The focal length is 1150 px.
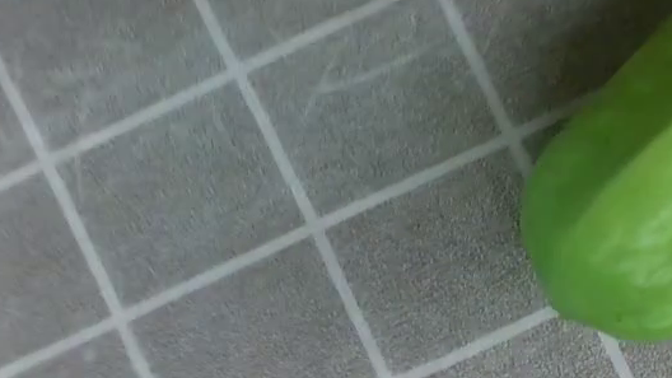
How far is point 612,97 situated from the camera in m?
0.21

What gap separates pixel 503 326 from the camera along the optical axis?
9.98 inches

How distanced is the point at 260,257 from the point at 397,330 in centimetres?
3.4

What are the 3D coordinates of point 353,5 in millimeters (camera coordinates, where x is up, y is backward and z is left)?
(41, -252, -4)

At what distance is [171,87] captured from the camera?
0.26 meters

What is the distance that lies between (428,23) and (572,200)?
65mm

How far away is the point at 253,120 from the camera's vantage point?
25.6 centimetres

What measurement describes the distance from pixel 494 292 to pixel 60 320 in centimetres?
9.7

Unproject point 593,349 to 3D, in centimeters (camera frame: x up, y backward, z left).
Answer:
(-3.5, -25.2, -5.7)

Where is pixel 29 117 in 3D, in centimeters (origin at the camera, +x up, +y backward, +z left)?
(1.6, -26.1, 6.8)

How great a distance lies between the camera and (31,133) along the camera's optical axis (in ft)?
0.86

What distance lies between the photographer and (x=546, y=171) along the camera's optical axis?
214 millimetres

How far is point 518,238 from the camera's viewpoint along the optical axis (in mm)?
252

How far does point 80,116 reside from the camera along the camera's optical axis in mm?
260

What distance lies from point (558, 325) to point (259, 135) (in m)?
0.08

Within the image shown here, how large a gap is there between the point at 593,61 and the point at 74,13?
11.6 cm

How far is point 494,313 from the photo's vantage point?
254mm

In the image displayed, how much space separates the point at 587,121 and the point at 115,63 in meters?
0.11
